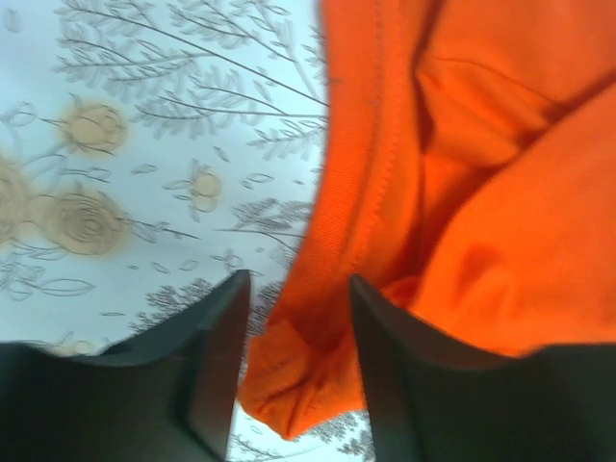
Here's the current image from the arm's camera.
the spot at pixel column 539, row 229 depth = 175 mm.
the spot at pixel column 558, row 151 depth estimate = 161 mm.
the spot at pixel column 458, row 187 depth from viewpoint = 165 mm.
